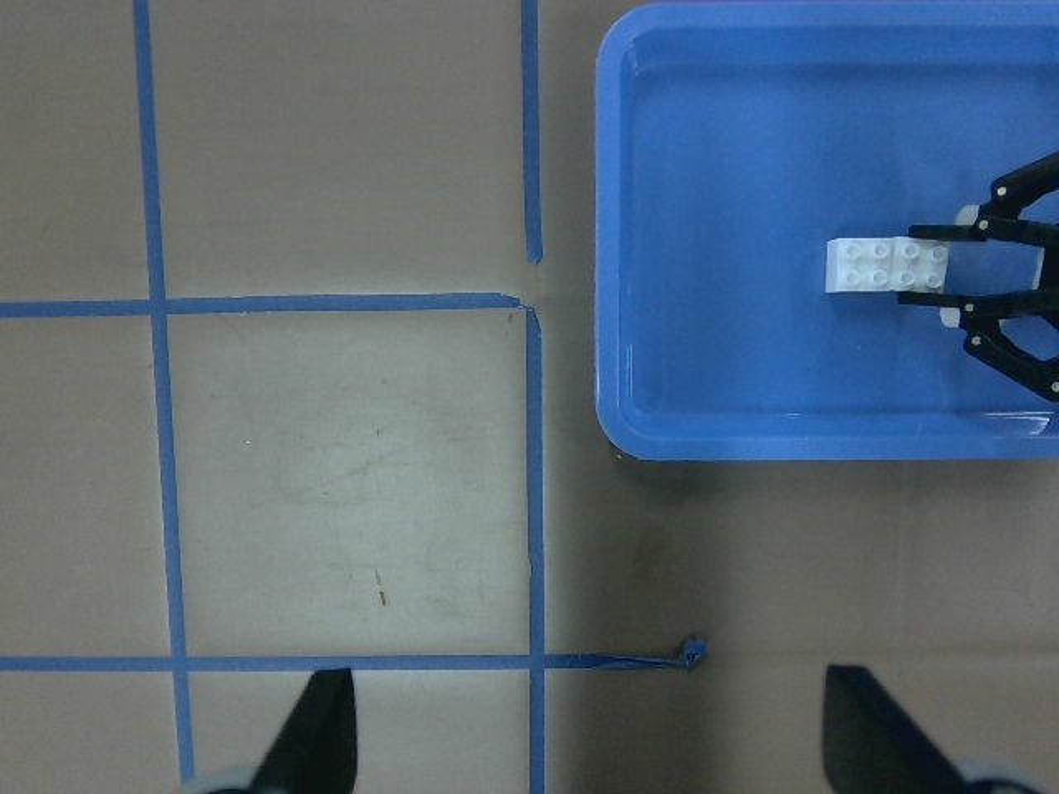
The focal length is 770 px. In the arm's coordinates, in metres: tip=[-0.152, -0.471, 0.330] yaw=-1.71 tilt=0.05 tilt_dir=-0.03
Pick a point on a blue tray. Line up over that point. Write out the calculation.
Blue tray: at (766, 131)
Spot straight below the gripper: (560, 457)
Error right in the picture ≈ 0.131 m
Error up in the picture ≈ 0.202 m
Picture right, in the arm's axes = (cos(yaw), sin(yaw)) = (cos(-1.71), sin(-1.71)) = (-0.139, -0.990)
Picture up, in the arm's axes = (-sin(yaw), cos(yaw)) = (0.990, -0.139)
Move = error right × picture right + error up × picture up = 0.131 × (-0.139, -0.990) + 0.202 × (0.990, -0.139) = (0.182, -0.158) m
Goal = tip + move = (-0.152, -0.471) + (0.182, -0.158) = (0.030, -0.629) m
Distance to move = √(0.182² + (-0.158)²) = 0.241 m
Already lined up (within 0.02 m)? 0.241 ≥ 0.02, so no
